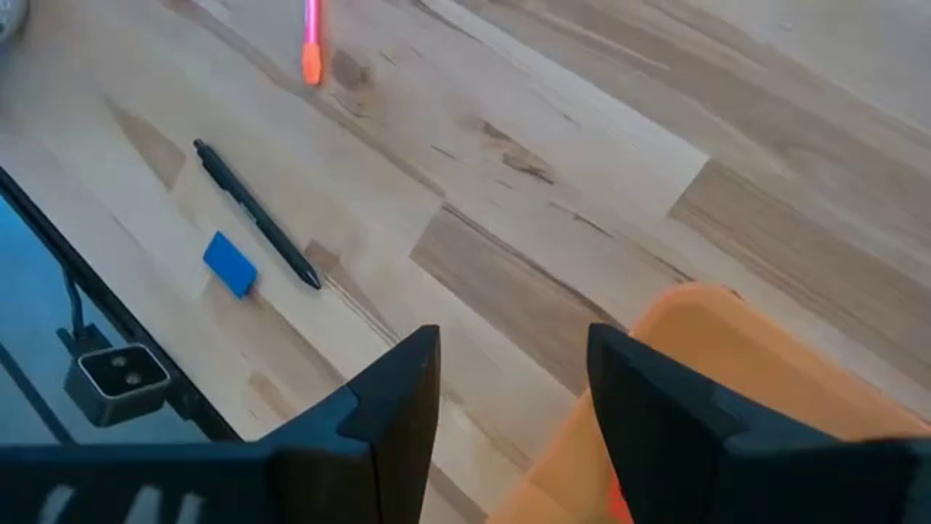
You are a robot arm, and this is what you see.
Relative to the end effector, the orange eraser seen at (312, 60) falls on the left.
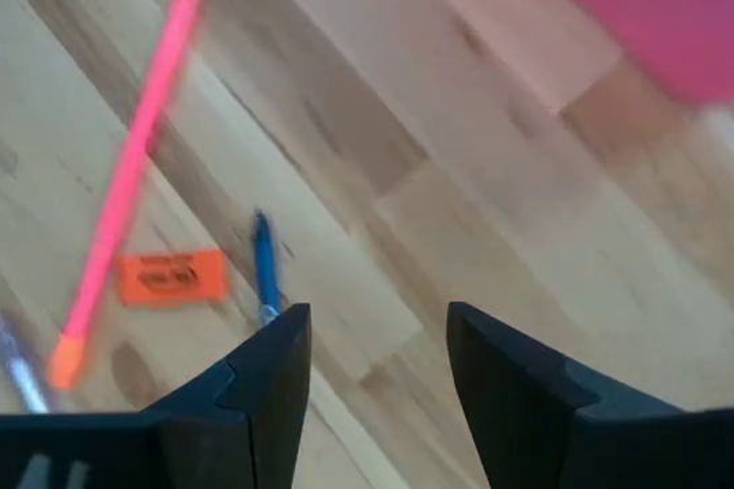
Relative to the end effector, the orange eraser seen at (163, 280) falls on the left.
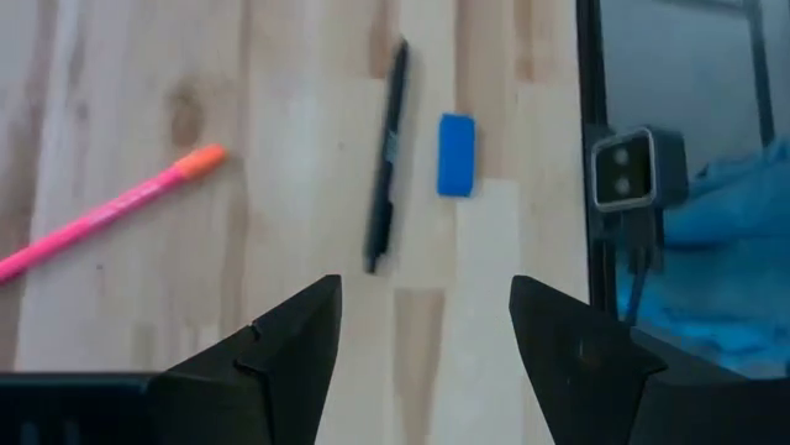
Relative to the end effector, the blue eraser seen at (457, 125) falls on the right.
